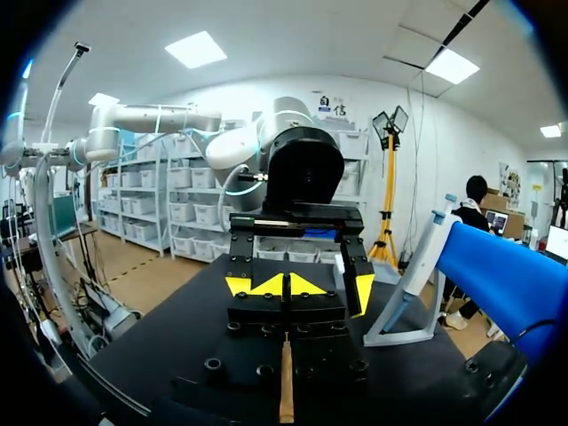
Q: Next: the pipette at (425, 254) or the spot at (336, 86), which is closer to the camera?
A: The pipette at (425, 254) is closest.
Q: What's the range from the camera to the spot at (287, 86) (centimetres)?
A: Roughly 220.0cm.
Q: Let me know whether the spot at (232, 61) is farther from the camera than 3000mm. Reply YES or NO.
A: NO
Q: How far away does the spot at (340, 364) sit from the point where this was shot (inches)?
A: Somewhere near 1.8in.
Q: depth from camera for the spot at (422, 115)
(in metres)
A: It's 1.971m away.
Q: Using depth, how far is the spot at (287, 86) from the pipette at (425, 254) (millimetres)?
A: Estimated: 2651mm.
